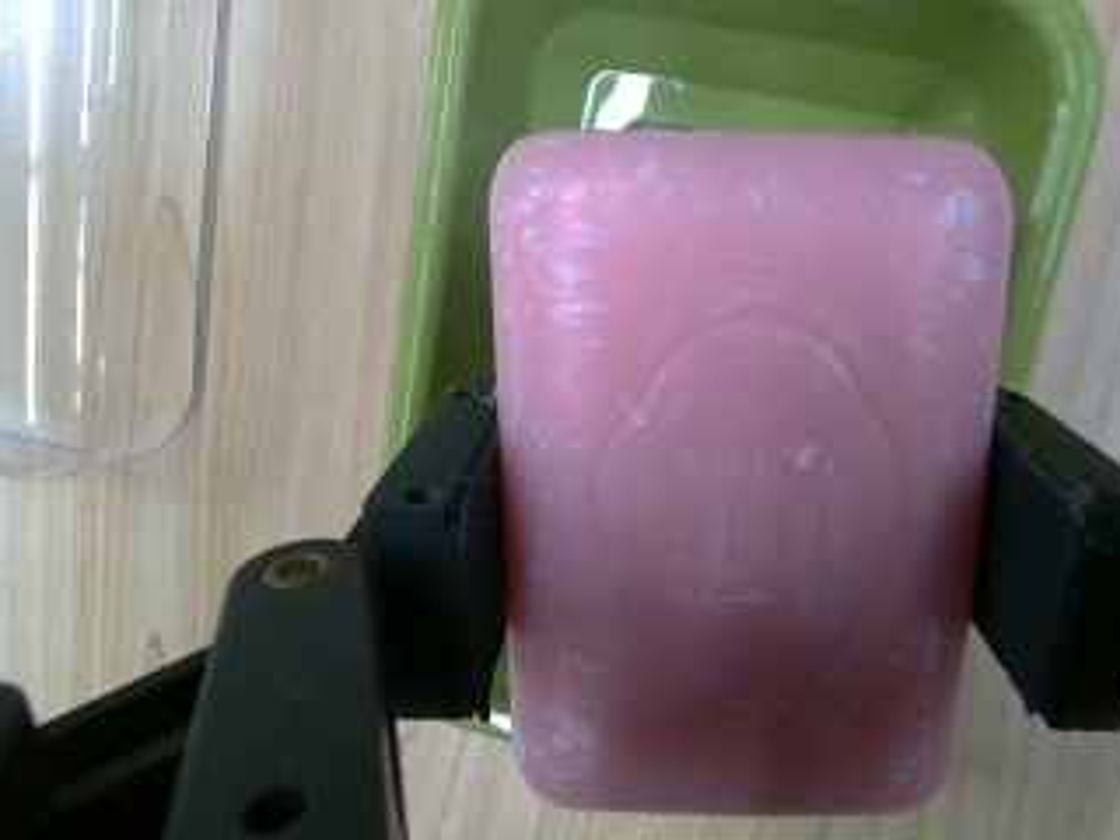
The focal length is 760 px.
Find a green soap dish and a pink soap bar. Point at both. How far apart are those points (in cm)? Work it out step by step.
Green soap dish: pixel (957, 68), depth: about 11.7 cm
Pink soap bar: pixel (750, 278), depth: about 6.3 cm
Gap across the image: about 5.8 cm
Depth gap = 11.7 - 6.3 = 5.4 cm
Distance = sqrt(gap across the image^2 + depth gap^2) = sqrt(5.8^2 + 5.4^2) = 7.9 cm
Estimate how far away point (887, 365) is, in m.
0.065
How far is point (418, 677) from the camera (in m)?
0.068
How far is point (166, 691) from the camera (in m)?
0.065
